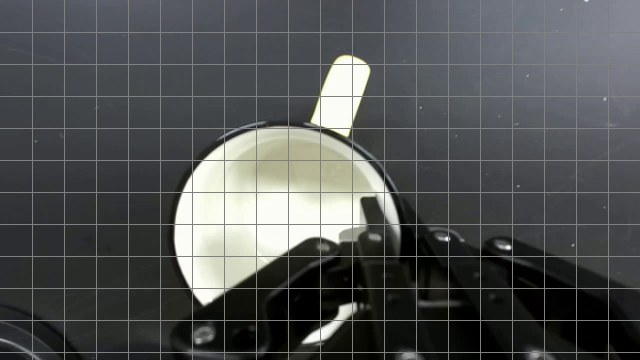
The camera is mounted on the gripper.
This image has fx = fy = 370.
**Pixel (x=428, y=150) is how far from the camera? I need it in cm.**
Approx. 23.2cm.

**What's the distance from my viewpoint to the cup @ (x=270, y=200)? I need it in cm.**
Approx. 20.1cm.

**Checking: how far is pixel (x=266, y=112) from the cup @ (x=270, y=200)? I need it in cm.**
Approx. 6.1cm.

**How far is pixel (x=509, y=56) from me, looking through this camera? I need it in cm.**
Approx. 22.0cm.

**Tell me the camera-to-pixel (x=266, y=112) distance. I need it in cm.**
Approx. 23.0cm.

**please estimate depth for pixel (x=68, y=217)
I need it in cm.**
Approx. 24.5cm.

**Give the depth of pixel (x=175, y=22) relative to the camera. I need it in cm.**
Approx. 22.0cm.

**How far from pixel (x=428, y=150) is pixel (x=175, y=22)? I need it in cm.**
Approx. 17.3cm.

